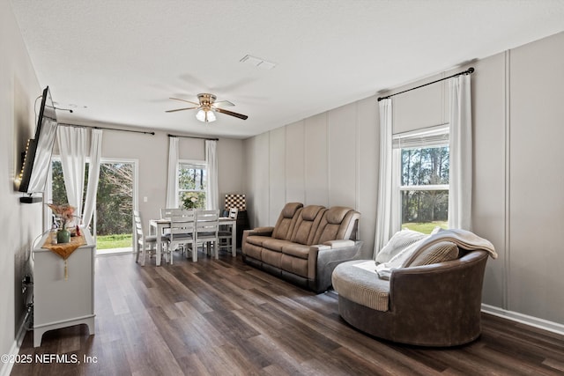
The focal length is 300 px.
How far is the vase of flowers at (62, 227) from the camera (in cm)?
288.3
